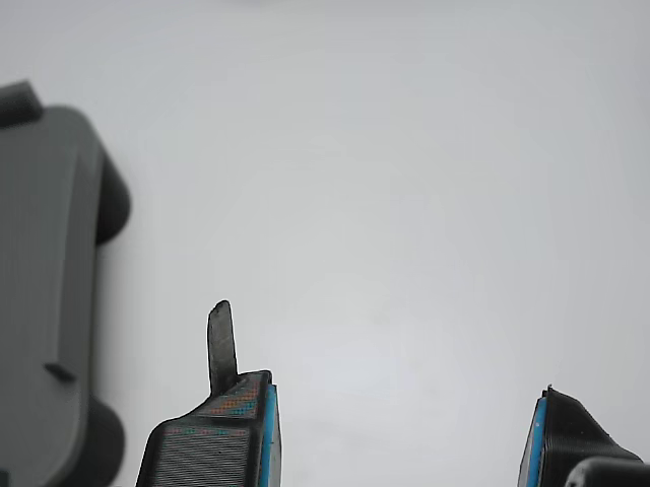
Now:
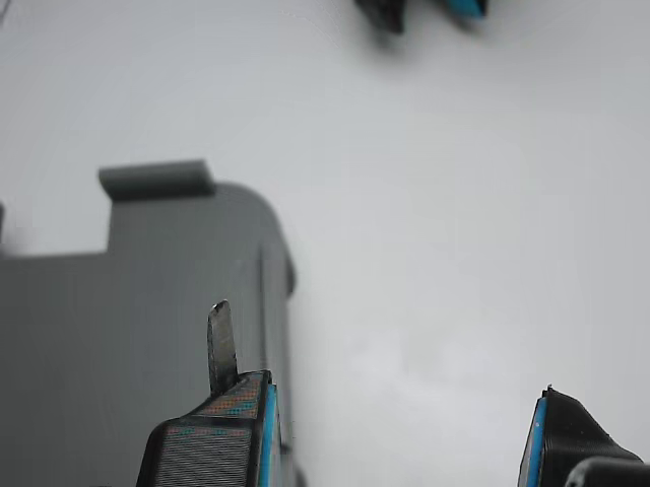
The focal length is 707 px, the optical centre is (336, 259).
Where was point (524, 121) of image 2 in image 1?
[398, 22]
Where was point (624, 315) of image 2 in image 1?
[516, 214]
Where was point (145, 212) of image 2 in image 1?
out of view
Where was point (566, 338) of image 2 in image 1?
[443, 241]
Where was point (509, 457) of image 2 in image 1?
[375, 379]
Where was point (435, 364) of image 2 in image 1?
[285, 274]
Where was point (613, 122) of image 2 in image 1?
[503, 17]
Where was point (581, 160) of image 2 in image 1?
[463, 56]
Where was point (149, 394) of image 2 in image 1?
out of view
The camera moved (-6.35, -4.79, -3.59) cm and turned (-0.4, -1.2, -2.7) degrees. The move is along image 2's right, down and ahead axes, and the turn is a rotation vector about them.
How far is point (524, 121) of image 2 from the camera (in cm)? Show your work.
Match in image 1: (398, 22)
Lens distortion: too large to triangulate
Estimated depth: about 39.3 cm
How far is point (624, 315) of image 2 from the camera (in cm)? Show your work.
Match in image 1: (516, 214)
Lens distortion: too large to triangulate
Estimated depth: about 34.0 cm
